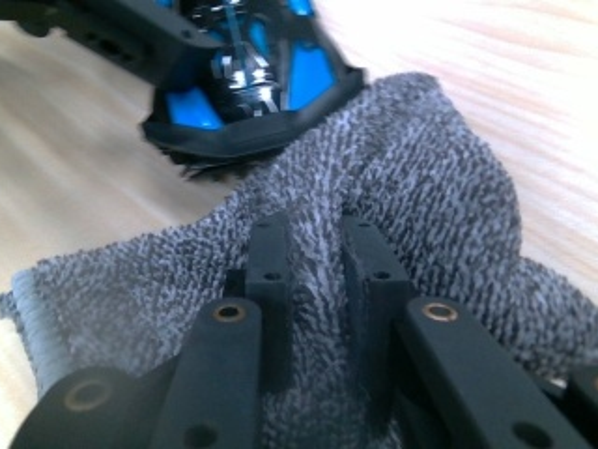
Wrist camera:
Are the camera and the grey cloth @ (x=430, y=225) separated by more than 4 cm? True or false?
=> True.
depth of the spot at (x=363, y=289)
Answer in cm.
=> ~7 cm.
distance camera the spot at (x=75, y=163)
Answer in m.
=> ~0.15 m.
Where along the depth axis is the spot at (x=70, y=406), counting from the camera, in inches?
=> ~2 in.
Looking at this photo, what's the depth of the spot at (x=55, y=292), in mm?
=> ~92 mm.
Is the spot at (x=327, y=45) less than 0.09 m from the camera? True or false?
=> False.
